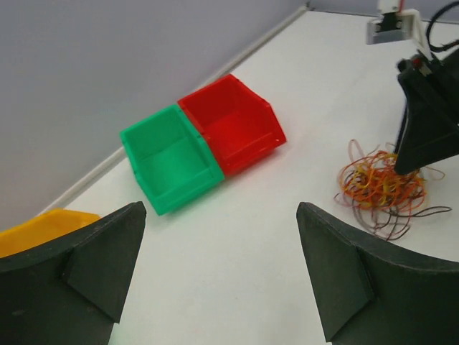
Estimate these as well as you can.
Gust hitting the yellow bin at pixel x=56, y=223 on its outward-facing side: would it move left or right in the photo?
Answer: right
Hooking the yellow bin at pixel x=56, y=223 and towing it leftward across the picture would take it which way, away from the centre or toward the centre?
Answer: away from the centre
